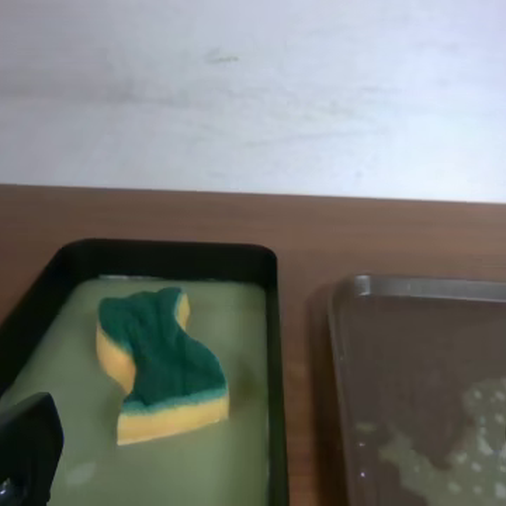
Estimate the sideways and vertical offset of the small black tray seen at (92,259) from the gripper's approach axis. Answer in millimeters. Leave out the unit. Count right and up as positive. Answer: (-178, -114)
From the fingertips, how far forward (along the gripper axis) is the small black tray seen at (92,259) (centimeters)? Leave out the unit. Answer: 29.9
